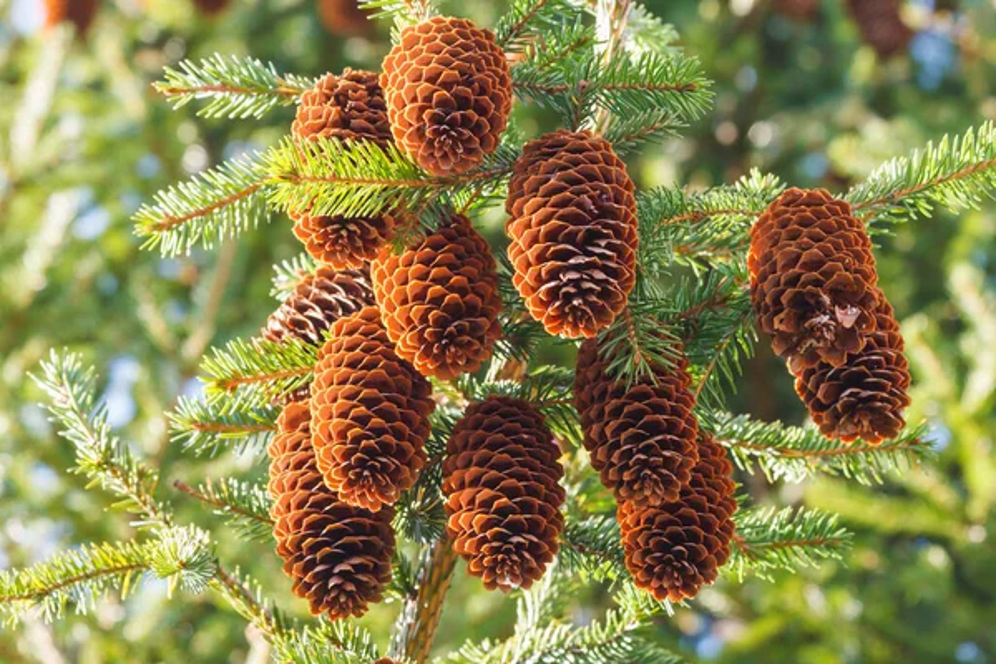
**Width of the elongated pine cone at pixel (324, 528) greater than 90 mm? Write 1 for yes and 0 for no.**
0

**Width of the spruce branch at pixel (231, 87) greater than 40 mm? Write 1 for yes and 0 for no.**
0

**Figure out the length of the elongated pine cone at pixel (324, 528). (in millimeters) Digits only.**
88

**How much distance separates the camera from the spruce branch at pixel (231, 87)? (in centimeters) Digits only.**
85.1

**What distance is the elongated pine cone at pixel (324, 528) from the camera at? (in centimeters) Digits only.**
77.0

